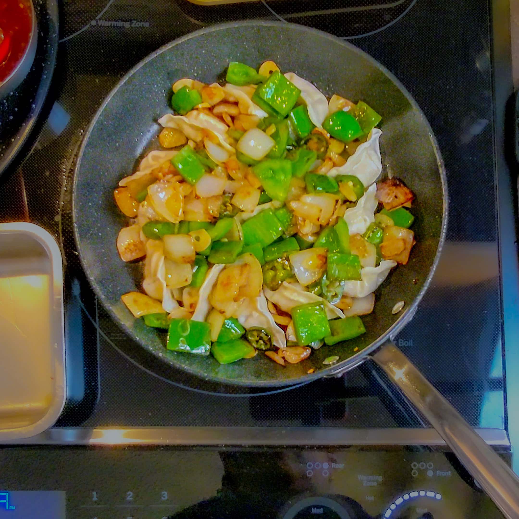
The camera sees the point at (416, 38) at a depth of 65.4 cm.
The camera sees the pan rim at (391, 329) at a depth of 56.5 cm.
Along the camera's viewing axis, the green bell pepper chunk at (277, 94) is 62.1 cm out.
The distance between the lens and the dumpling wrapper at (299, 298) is 61.4 cm.
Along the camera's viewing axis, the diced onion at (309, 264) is 61.1 cm out.
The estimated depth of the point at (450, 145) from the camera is 64.3 cm.
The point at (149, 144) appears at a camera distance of 66.0 cm.
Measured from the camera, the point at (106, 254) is 61.9 cm away.
